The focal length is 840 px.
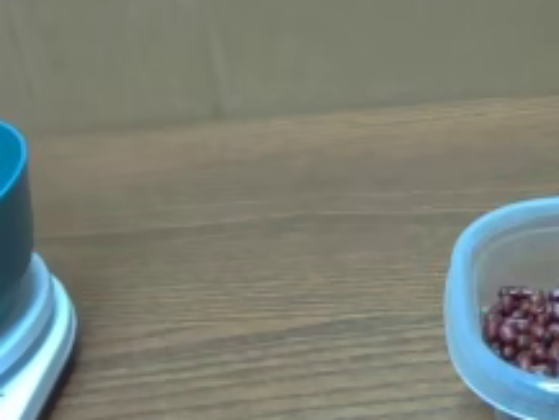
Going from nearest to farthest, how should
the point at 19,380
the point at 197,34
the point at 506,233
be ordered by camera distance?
the point at 506,233 < the point at 19,380 < the point at 197,34

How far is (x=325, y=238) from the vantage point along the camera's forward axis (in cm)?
48.2

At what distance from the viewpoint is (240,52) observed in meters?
0.63

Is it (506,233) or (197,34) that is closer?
(506,233)

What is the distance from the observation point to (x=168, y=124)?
66.4 centimetres

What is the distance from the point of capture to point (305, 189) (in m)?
0.54

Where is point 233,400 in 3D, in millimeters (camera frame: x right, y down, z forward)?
(-18, 83, 382)

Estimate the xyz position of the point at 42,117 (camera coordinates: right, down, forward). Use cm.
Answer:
(-18.3, -7.5, 69.0)

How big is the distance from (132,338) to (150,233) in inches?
3.95

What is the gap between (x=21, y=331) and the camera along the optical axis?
38.7 cm

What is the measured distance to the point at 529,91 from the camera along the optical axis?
60.8 cm

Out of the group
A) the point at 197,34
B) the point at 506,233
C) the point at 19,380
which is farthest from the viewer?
the point at 197,34

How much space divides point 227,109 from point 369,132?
0.404ft

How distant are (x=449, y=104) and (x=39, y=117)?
32.2 centimetres

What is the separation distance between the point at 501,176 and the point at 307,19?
0.642 ft

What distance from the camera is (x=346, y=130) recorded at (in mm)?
602

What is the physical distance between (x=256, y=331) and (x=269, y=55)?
273 mm

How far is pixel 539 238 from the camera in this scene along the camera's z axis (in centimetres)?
33.6

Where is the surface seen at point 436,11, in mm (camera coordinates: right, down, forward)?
(114, -144, 589)

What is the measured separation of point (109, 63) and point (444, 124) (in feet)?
0.85

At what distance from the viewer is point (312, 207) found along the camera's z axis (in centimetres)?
51.6
